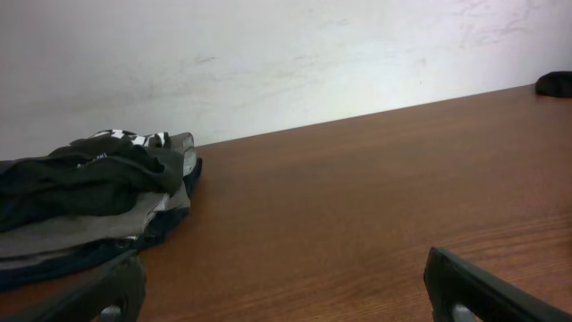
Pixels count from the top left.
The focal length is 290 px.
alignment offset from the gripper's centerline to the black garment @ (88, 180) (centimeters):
left: 23.5 and down: 9.8
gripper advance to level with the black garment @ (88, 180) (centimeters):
22.5
